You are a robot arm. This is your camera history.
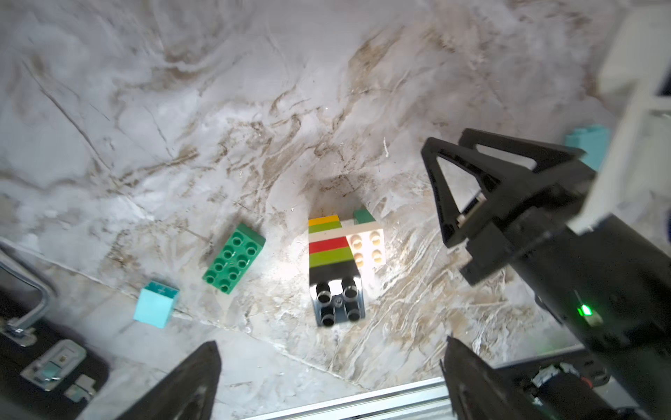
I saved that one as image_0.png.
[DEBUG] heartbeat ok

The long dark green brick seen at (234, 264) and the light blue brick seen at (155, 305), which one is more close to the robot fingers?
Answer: long dark green brick
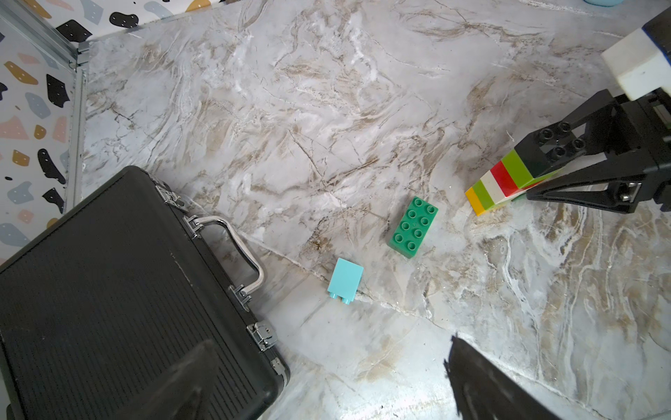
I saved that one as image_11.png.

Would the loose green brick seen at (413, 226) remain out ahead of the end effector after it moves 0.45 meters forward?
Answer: No.
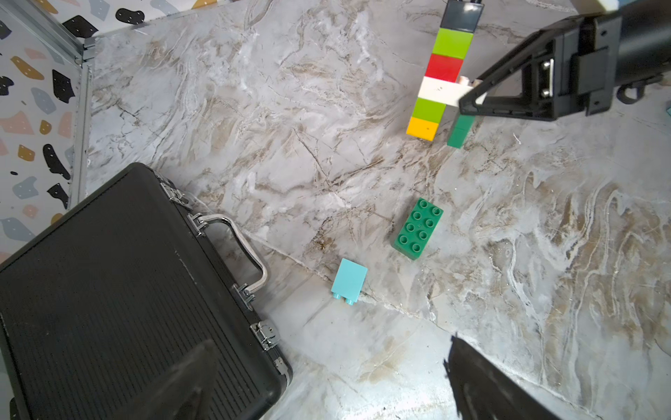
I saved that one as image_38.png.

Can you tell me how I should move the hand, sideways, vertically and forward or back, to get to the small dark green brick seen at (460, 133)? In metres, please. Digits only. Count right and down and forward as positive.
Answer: (0.149, -0.046, 0.222)
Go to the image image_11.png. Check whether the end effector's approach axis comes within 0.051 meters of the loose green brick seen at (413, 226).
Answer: No.
